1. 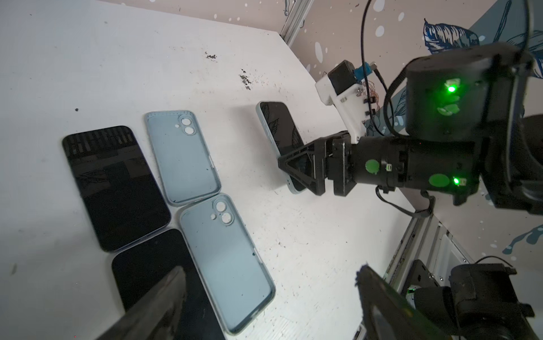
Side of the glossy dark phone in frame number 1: left.
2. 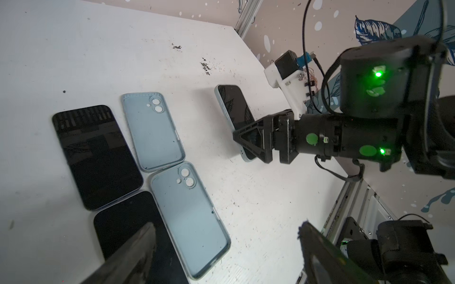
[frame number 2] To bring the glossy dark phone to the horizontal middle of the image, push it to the right.
